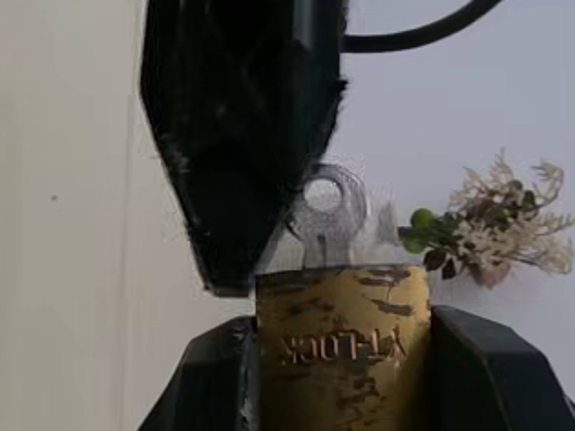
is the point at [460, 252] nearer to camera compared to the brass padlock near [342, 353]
nope
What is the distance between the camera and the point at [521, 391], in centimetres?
That's 7.4 centimetres.
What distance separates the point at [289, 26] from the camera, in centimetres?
Looks like 8.4 centimetres.
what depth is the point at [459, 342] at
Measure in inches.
Its depth is about 3.4 inches.
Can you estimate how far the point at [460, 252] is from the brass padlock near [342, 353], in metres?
Straight line: 0.577 metres.
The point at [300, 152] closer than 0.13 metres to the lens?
yep
